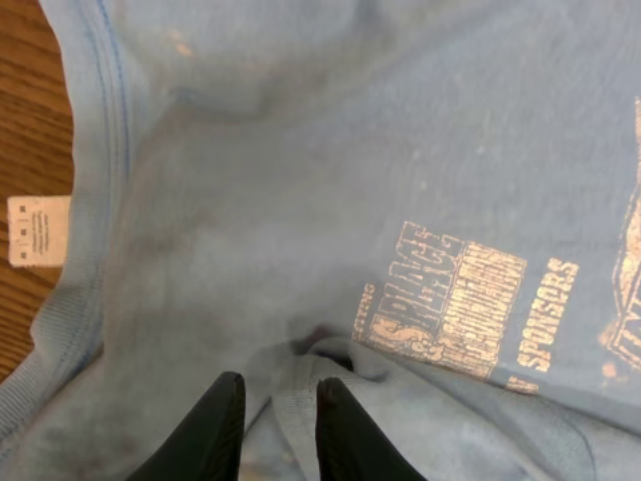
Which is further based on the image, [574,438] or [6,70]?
[574,438]

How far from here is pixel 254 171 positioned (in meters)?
0.160

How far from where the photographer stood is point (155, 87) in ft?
0.508

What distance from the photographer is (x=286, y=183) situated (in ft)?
0.530

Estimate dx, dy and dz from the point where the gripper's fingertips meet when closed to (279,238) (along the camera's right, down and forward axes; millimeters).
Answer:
(-6, -35, 68)

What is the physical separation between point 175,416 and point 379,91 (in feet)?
0.477

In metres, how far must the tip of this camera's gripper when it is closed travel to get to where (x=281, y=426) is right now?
0.080

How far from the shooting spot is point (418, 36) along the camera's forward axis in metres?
0.162

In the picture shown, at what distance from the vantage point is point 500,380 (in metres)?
0.176

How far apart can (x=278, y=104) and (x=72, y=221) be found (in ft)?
0.292

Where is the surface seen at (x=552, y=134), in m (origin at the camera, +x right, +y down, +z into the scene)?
(0.087, -0.040, 0.170)

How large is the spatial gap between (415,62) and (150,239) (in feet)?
0.388

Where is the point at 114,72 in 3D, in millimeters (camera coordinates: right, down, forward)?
(-76, -62, 154)

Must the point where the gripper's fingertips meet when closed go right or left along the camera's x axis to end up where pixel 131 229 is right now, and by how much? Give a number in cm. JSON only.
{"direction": "left", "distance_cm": 6.2}

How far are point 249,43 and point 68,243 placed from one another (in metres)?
0.101

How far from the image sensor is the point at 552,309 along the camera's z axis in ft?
0.577

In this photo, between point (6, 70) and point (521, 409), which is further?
point (521, 409)

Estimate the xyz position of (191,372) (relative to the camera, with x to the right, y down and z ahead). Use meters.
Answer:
(-0.050, 0.051, 0.163)

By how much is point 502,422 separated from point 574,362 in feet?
0.122

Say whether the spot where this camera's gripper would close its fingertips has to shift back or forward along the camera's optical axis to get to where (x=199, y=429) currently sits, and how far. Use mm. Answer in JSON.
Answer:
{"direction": "back", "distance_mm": 29}

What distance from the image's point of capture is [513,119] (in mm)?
168

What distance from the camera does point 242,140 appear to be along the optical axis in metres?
0.159

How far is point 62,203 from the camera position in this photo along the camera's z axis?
15.5cm

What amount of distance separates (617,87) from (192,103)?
6.24 inches
